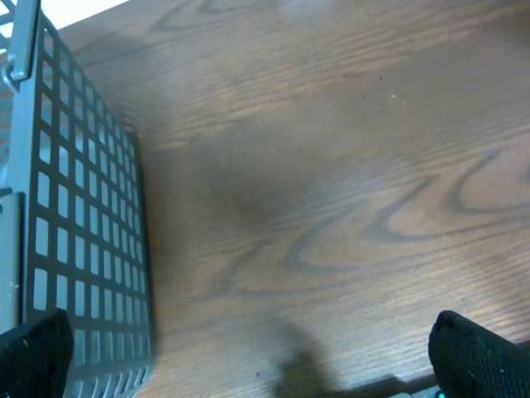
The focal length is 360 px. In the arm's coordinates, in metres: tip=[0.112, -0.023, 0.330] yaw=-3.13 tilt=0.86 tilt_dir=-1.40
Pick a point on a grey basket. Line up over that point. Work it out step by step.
Grey basket: at (19, 242)
Where the gripper would land: (303, 345)
Error right in the picture ≈ -0.141 m
Error up in the picture ≈ 0.049 m
Picture right, in the arm's axes = (cos(yaw), sin(yaw)) = (cos(-3.13), sin(-3.13)) = (-1.000, -0.012)
Picture up, in the arm's axes = (-sin(yaw), cos(yaw)) = (0.012, -1.000)
Move = error right * picture right + error up * picture up = -0.141 * (-1.000, -0.012) + 0.049 * (0.012, -1.000) = (0.142, -0.047) m
Goal = tip + move = (0.112, -0.023) + (0.142, -0.047) = (0.254, -0.070) m
Distance to move = sqrt(0.142^2 + (-0.047)^2) = 0.150 m
Lined up before moving (within 0.02 m)? 0.150 >= 0.02, so no
